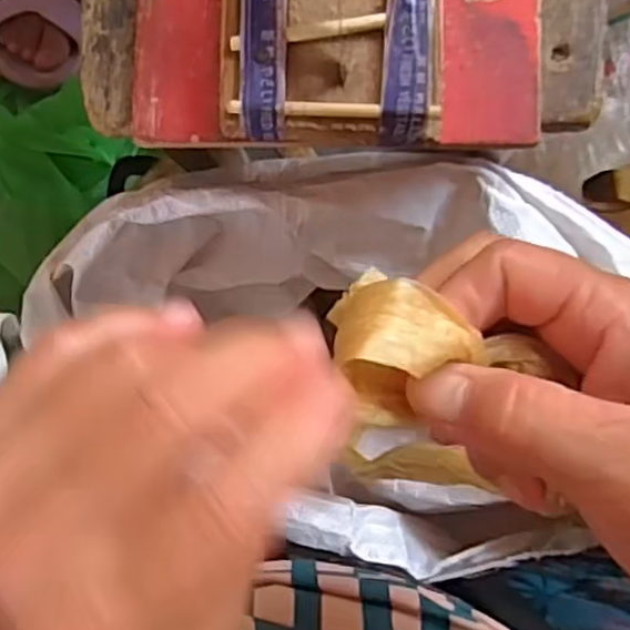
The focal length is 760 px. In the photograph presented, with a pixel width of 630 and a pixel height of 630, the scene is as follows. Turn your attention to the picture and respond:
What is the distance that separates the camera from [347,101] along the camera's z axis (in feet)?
0.971

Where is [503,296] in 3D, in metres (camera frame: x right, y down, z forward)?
(0.050, -0.006, 0.215)

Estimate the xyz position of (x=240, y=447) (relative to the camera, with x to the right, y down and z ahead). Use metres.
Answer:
(-0.017, 0.028, 0.164)

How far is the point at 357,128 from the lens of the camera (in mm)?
297

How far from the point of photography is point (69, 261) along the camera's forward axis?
16.81 inches

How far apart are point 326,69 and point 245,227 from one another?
22.4 cm

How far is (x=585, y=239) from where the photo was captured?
43.3cm

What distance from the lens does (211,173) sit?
0.476 metres

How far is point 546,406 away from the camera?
198 mm

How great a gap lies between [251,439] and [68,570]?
0.046m

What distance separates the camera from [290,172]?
0.471 m

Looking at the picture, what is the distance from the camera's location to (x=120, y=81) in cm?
32.8

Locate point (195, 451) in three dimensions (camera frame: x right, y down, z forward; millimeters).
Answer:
(-25, 28, 159)

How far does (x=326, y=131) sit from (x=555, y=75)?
0.102 meters

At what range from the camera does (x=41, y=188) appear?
1.936 feet

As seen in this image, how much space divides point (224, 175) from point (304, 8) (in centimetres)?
19.2

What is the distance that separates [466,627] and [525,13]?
25.8 centimetres
